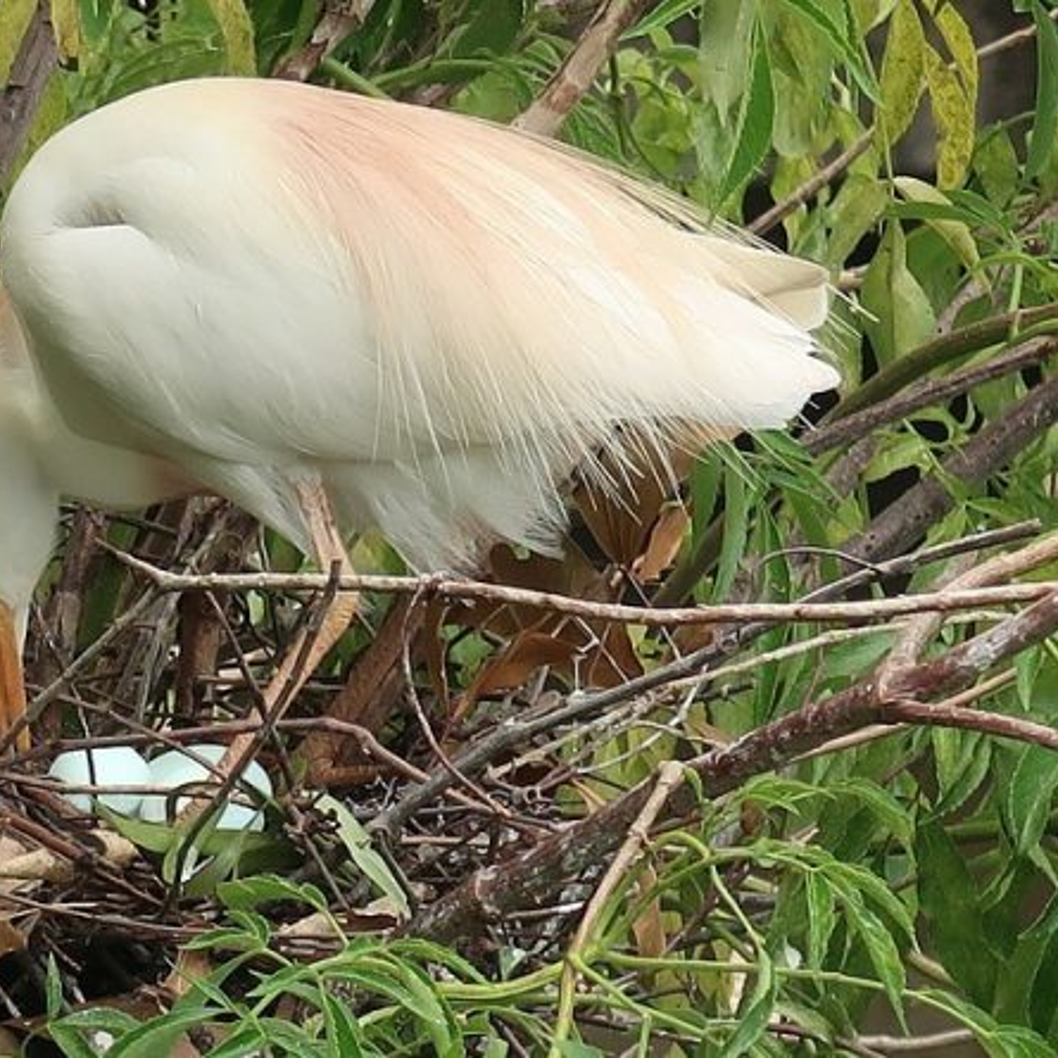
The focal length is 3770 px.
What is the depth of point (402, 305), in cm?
125.5
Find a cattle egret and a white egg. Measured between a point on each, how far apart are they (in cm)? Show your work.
Cattle egret: at (326, 343), depth: about 125.6 cm
White egg: at (205, 785), depth: about 118.6 cm
Gap across the image: about 14.8 cm
Depth gap = 125.6 - 118.6 = 7.0 cm
Straight-line distance = sqrt(gap across the image^2 + depth gap^2) = sqrt(14.8^2 + 7.0^2) = 16.4 cm
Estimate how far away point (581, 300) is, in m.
1.26
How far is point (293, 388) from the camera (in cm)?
126.3
